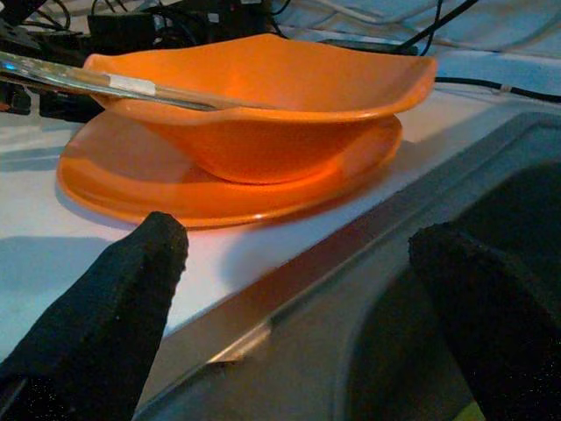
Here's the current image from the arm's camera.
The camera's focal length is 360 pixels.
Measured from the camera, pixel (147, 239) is 0.083 m away.
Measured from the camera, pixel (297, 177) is 0.212 m away.
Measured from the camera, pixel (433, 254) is 0.090 m away.
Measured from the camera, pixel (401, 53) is 0.395 m away.
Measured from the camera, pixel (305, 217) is 0.194 m away.
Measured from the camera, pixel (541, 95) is 0.349 m away.
